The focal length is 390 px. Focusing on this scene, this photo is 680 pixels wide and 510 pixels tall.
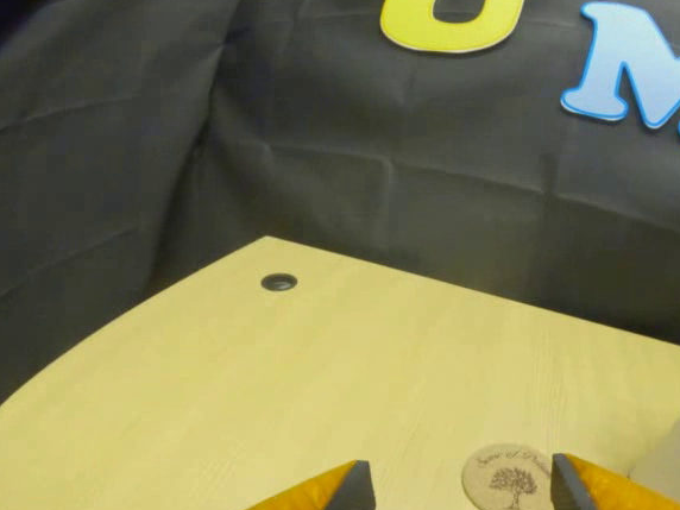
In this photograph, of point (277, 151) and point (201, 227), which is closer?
point (277, 151)

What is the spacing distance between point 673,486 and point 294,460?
1.095 feet

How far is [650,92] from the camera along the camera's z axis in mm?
479

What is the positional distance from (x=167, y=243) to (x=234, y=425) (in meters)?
0.899

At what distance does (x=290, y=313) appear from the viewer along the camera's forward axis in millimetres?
521

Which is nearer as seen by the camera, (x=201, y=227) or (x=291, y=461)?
(x=291, y=461)

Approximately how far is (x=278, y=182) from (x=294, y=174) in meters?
0.054

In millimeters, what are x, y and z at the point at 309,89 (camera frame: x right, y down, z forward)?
(-107, -463, 864)

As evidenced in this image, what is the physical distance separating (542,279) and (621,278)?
16.5 centimetres

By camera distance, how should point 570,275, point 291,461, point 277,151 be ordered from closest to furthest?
point 291,461
point 570,275
point 277,151

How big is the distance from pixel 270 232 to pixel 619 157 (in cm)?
84.8

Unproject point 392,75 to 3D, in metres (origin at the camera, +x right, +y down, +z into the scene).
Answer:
(0.083, -0.462, 0.764)

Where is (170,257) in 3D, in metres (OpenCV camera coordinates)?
(-0.543, -0.010, 1.108)

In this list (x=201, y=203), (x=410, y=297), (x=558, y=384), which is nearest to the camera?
(x=558, y=384)

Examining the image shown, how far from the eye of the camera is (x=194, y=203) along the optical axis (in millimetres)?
1145

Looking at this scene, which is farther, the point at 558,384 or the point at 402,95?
the point at 402,95

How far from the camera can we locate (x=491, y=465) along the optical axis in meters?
0.260

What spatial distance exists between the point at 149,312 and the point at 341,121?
61.3 centimetres

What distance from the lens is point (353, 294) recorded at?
579mm

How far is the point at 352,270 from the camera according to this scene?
2.162ft

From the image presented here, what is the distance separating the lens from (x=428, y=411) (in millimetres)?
341

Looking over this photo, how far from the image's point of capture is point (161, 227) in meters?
1.041

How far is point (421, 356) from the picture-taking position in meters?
0.430
